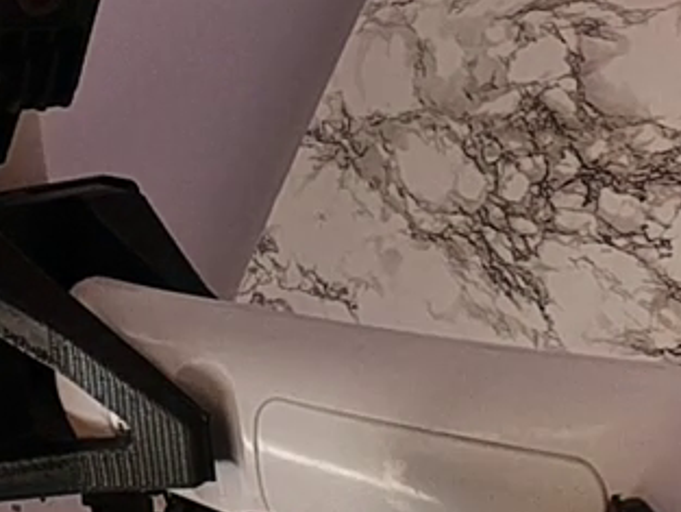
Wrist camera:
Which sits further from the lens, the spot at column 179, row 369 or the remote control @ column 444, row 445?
I'd go with the spot at column 179, row 369.
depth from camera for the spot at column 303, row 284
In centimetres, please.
The depth is 67.8 cm.
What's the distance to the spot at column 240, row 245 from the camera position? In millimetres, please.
I'd say 820 mm.
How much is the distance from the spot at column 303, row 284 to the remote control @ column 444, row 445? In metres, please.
Just about 0.572 m.
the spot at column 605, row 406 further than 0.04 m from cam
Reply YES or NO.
YES
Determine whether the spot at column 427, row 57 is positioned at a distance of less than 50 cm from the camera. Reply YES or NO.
NO
